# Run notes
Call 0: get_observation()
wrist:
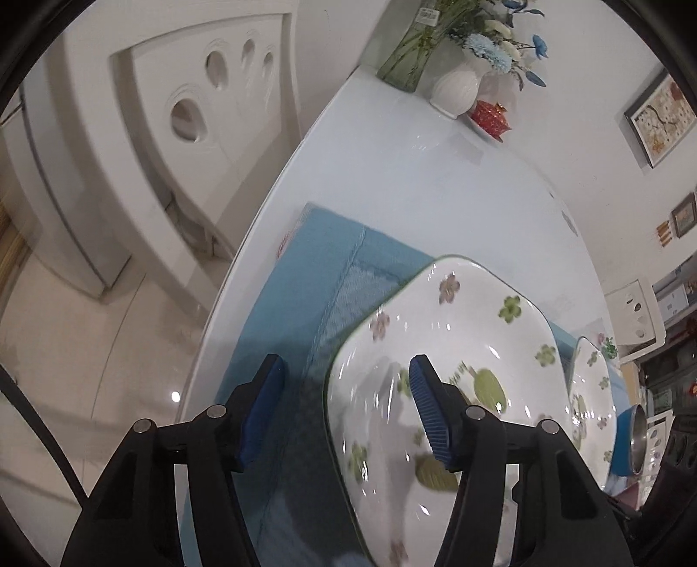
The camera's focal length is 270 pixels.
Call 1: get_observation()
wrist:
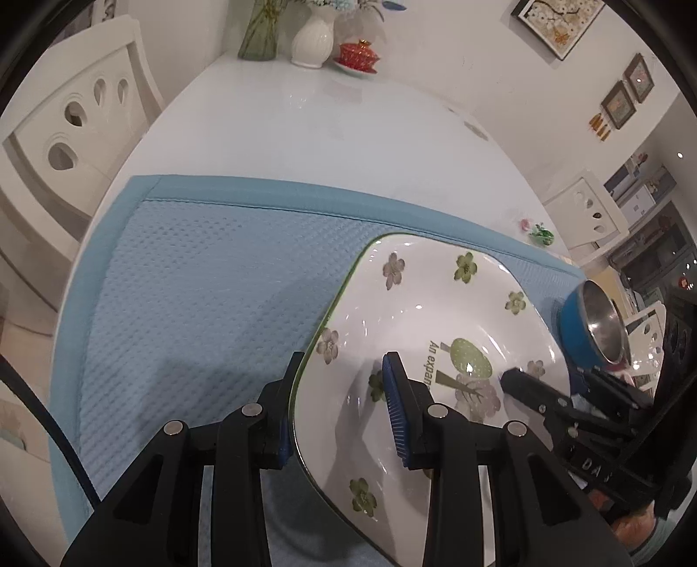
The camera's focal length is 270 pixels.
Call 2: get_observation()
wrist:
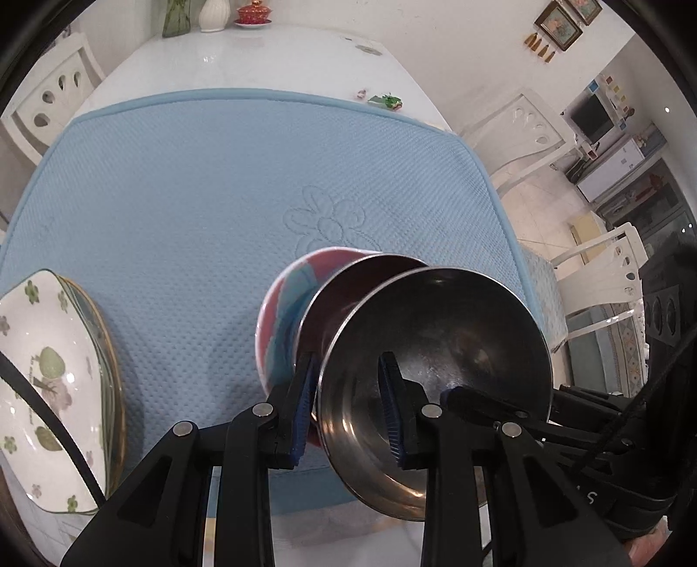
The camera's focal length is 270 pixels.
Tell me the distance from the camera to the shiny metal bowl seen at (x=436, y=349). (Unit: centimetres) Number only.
14.5
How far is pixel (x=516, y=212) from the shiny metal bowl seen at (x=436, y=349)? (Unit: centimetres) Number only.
224.7
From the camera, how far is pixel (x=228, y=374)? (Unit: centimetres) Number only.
17.7
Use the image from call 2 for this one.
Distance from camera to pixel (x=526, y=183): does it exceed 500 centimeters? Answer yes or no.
no
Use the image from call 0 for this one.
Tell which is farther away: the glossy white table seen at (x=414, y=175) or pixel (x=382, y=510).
glossy white table seen at (x=414, y=175)
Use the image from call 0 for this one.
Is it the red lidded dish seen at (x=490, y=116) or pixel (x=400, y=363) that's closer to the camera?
pixel (x=400, y=363)
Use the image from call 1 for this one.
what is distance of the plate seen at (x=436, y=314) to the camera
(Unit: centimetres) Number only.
14.7
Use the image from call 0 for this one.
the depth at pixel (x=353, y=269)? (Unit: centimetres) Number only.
14.6
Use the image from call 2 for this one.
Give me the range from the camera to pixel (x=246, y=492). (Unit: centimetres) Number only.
4.5
